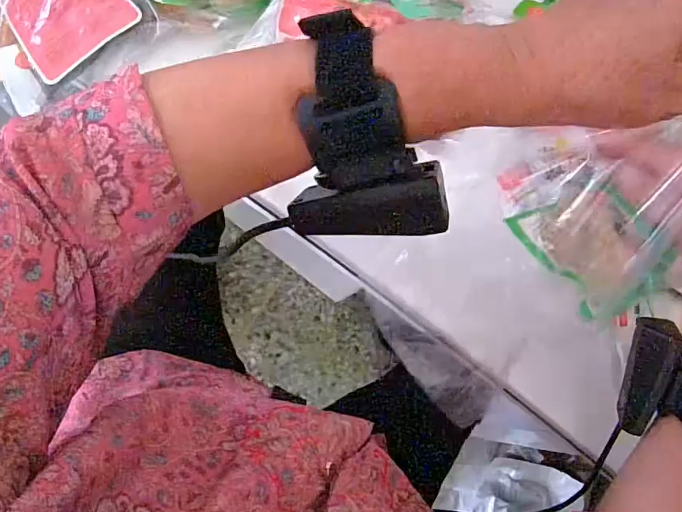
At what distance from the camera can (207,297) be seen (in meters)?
0.548

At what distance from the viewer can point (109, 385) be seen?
0.373 metres

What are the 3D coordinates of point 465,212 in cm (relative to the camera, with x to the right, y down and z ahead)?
(7.7, -2.7, 29.2)

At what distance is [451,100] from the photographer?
165mm

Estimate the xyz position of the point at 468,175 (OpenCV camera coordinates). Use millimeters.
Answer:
(81, -52, 298)

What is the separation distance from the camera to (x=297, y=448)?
283 mm

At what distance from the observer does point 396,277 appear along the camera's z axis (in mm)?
299

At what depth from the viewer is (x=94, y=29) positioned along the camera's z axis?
275mm

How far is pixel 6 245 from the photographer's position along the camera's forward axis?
0.458 feet

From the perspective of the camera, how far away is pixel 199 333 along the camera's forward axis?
53.8cm

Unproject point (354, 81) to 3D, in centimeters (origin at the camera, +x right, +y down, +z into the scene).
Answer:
(0.6, -6.2, 16.5)

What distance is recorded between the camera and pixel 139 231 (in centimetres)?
18.2
